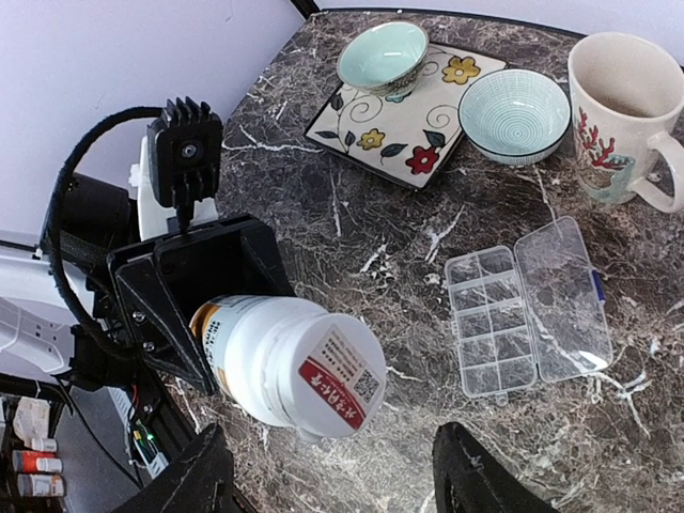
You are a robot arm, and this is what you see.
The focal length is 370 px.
### When the mug is moved to the flowered plate located at (404, 138), does it go right or left in the photo?
A) left
B) right
A

### Keeping the organiser located at (528, 315) where it is, which way must the flowered plate located at (404, 138) be moved to reach it, right or left?
A) left
B) right
B

### Relative to where the flowered plate located at (404, 138) is, is the mug farther from the lens or closer to it?
A) closer
B) farther
A

### Which way, closer to the camera or farther from it, must the striped bowl located at (514, 111) be carried to arrive at the mug?
A) farther
B) closer
B

### in the photo, which way should the gripper shift sideways to get out of the way of the striped bowl located at (514, 111)?
A) left
B) right
A

### To drag the striped bowl located at (514, 111) across to the organiser located at (528, 315), does it go up or down in the image?
A) down
B) up
A

### For reaching the mug, does the organiser located at (528, 315) go up or down in the picture?
A) up
B) down
A

